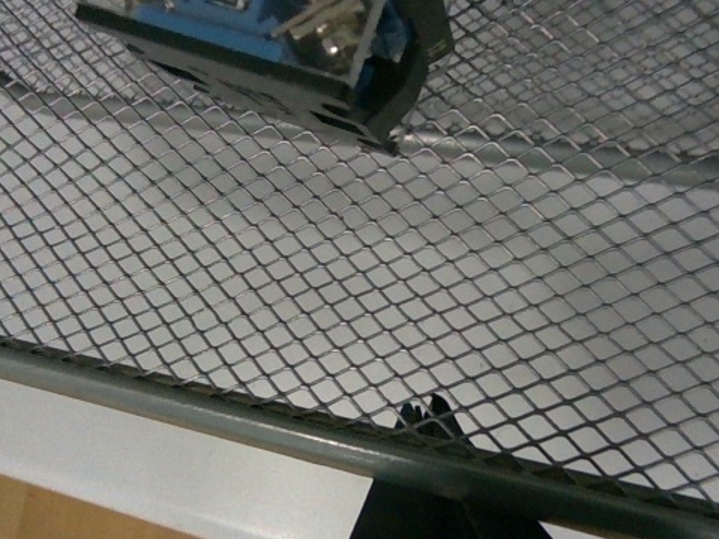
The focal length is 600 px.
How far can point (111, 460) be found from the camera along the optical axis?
0.632ft

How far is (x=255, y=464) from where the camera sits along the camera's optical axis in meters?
0.18

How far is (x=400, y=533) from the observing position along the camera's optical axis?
0.227ft

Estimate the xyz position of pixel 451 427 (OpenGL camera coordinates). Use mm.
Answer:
(13, -22, -84)

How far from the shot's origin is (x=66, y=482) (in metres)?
0.20

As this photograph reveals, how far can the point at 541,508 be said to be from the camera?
73 millimetres

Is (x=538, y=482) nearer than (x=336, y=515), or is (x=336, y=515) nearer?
(x=538, y=482)

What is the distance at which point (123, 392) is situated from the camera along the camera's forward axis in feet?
0.26

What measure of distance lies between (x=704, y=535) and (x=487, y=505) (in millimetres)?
25

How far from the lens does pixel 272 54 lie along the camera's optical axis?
0.07 m

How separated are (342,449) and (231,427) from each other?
0.01 m

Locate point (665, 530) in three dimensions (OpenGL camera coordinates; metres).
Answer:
(0.036, -0.031, -0.070)

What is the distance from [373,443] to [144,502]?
141 millimetres

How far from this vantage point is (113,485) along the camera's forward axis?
0.19m

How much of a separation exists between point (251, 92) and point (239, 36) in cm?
1.2

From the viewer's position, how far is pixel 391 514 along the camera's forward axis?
71mm

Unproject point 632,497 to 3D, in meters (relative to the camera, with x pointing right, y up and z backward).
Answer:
(0.033, -0.028, -0.072)

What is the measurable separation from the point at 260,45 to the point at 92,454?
169 millimetres

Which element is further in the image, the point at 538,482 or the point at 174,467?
the point at 174,467
